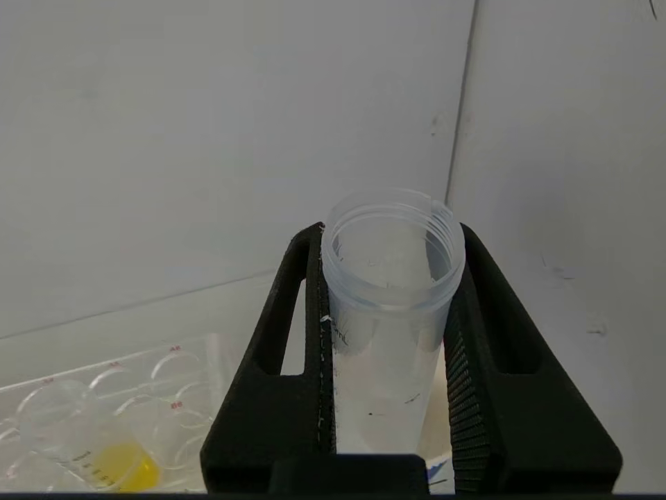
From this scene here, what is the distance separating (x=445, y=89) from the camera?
0.311 metres

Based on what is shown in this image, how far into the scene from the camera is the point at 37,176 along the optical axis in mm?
280

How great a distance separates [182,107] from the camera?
0.274 metres

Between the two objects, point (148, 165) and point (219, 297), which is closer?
point (148, 165)

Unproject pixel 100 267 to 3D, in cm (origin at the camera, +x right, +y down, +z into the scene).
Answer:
(-17.6, 1.4, 34.6)

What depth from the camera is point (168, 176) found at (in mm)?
305

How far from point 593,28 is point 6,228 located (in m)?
0.354

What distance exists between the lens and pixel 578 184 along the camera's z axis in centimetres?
22.2

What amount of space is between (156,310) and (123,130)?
0.544ft

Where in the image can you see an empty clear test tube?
(386,312)

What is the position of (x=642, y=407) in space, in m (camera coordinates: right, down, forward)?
(0.151, 0.077, 0.213)

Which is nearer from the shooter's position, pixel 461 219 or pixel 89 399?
pixel 89 399

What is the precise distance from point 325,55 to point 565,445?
0.246 meters

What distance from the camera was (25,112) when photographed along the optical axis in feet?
0.829

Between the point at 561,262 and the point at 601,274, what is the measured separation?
0.099ft

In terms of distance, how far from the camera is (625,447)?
232 millimetres

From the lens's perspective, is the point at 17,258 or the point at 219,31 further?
the point at 17,258

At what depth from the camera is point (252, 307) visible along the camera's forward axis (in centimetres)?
37.7
